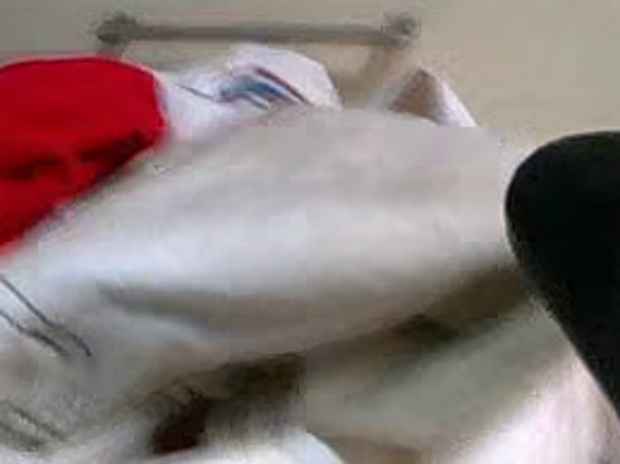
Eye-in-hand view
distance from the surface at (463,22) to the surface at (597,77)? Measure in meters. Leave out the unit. 0.076
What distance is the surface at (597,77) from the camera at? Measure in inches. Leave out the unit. 21.4
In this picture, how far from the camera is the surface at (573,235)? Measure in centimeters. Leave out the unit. 9.7
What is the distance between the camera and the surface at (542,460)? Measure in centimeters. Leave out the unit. 32.6
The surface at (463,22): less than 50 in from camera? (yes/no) Yes
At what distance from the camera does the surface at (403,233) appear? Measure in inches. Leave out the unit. 10.2
